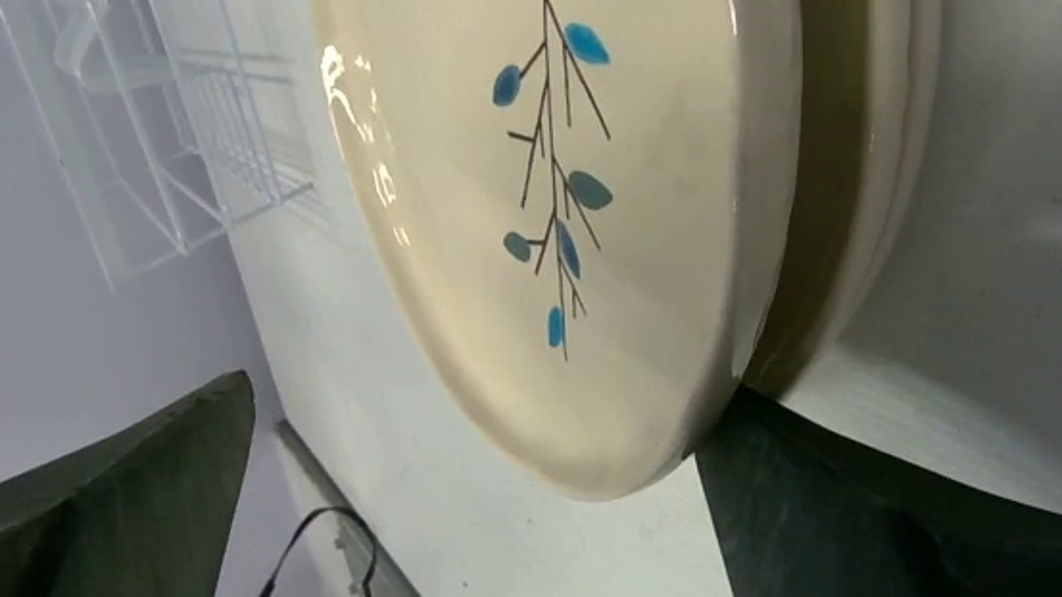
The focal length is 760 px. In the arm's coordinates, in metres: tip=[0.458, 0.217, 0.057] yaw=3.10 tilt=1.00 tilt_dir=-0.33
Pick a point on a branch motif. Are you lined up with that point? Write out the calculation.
Branch motif: pixel (577, 191)
Spot straight below the gripper: (582, 340)
Offset right in the image ≈ -0.004 m
Offset up in the image ≈ 0.034 m
Image right, in the arm's axes = (cos(yaw), sin(yaw)) = (cos(3.10), sin(3.10)) = (-0.999, 0.042)
Image up, in the arm's axes = (-sin(yaw), cos(yaw)) = (-0.042, -0.999)
Move = offset right × image right + offset up × image up = -0.004 × (-0.999, 0.042) + 0.034 × (-0.042, -0.999) = (0.003, -0.034) m
Target = tip + move = (0.458, 0.217) + (0.003, -0.034) = (0.461, 0.183) m
Length of the move = √(0.003² + (-0.034)²) = 0.034 m
Lined up (within 0.02 m)? 0.034 ≥ 0.02, so no
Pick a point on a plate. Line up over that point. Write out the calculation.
Plate: pixel (555, 14)
Spot straight below the gripper: (582, 340)
Offset right in the image ≈ -0.016 m
Offset up in the image ≈ 0.065 m
Image right, in the arm's axes = (cos(yaw), sin(yaw)) = (cos(3.10), sin(3.10)) = (-0.999, 0.042)
Image up, in the arm's axes = (-sin(yaw), cos(yaw)) = (-0.042, -0.999)
Move = offset right × image right + offset up × image up = -0.016 × (-0.999, 0.042) + 0.065 × (-0.042, -0.999) = (0.013, -0.066) m
Target = tip + move = (0.458, 0.217) + (0.013, -0.066) = (0.471, 0.151) m
Length of the move = √(0.013² + (-0.066)²) = 0.067 m
Lined up to begin with (within 0.02 m)? 0.067 ≥ 0.02, so no
